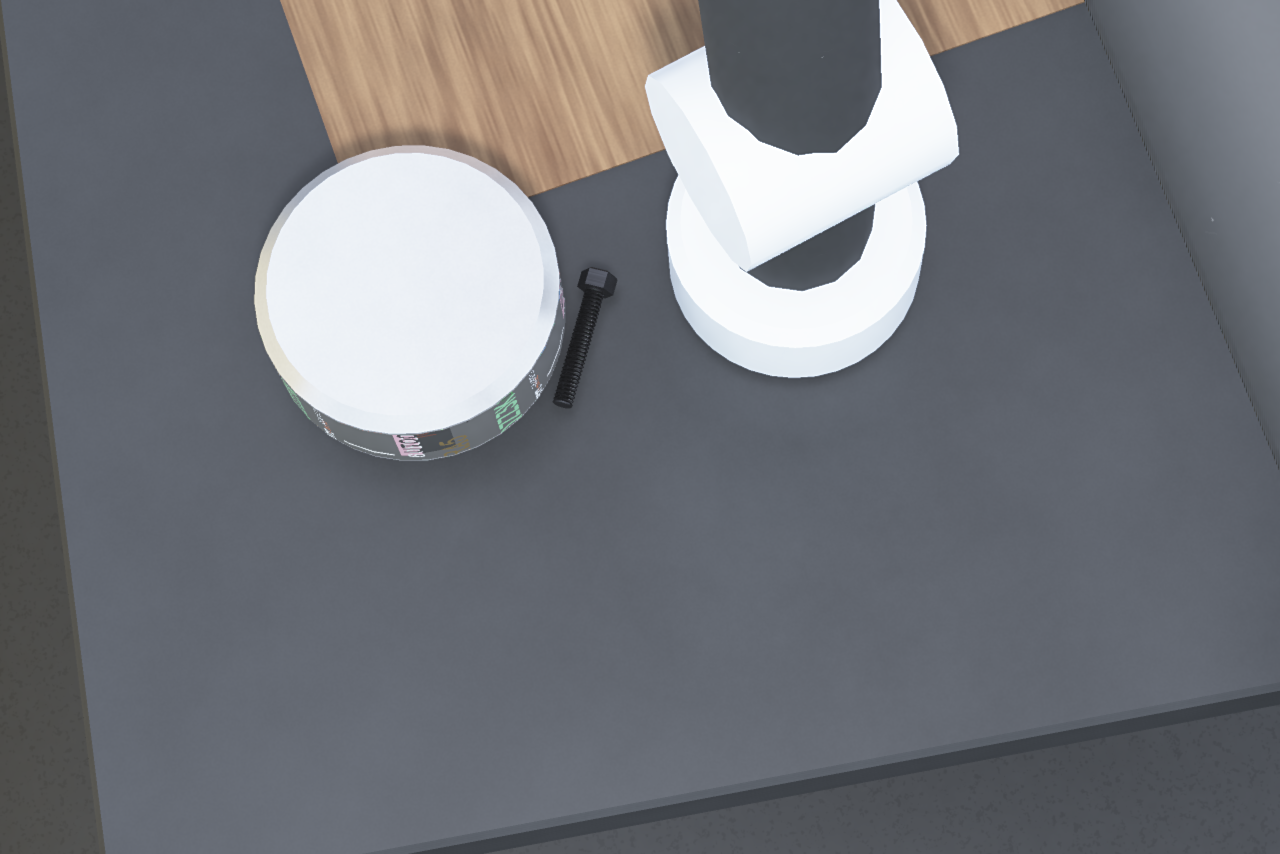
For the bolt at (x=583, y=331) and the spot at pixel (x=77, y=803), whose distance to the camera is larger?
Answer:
When the bolt at (x=583, y=331) and the spot at pixel (x=77, y=803) are compared by camera distance, the farther is the spot at pixel (x=77, y=803).
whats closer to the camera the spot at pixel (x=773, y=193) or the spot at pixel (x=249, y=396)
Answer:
Between the spot at pixel (x=773, y=193) and the spot at pixel (x=249, y=396), the one more in the foreground is the spot at pixel (x=773, y=193).
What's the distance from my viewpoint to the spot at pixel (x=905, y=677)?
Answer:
The depth of the spot at pixel (x=905, y=677) is 74.3 cm.
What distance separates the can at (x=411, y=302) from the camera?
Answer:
Judging by eye, the can at (x=411, y=302) is 74.2 cm from the camera.
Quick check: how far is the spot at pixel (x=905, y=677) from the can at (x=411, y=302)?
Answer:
The distance separating the spot at pixel (x=905, y=677) and the can at (x=411, y=302) is roughly 17.1 cm.
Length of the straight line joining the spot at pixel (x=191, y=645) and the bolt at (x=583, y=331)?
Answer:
The vector from the spot at pixel (x=191, y=645) to the bolt at (x=583, y=331) has a length of 14.1 cm.
